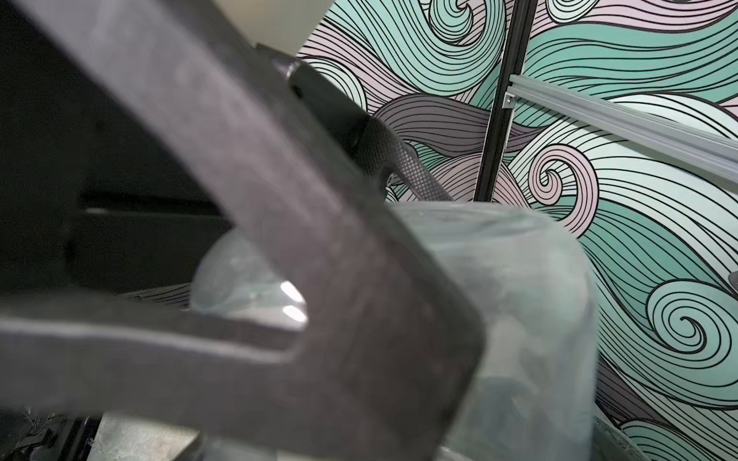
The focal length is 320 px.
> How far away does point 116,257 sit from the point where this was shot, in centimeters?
7.6 centimeters.
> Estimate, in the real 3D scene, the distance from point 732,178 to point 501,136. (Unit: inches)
15.5 inches.
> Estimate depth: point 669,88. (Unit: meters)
0.376 meters.
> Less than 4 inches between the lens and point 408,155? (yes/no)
No.
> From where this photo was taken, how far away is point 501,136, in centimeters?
66.1 centimeters.
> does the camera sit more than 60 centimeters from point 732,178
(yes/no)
No.
